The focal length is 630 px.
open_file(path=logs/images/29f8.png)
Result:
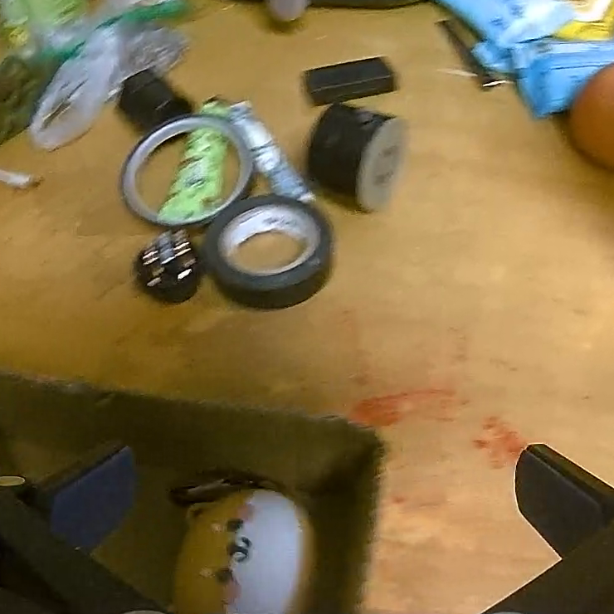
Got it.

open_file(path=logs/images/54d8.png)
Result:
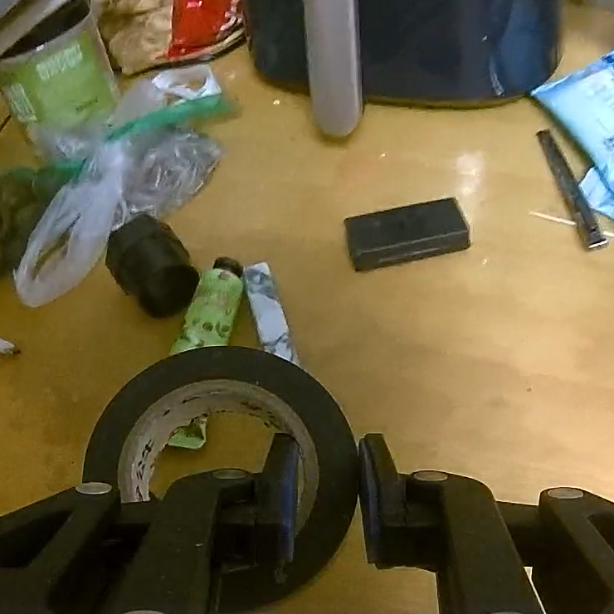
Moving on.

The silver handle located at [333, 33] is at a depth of 35.1 cm.
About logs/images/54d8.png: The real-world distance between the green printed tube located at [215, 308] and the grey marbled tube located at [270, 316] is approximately 3.0 cm.
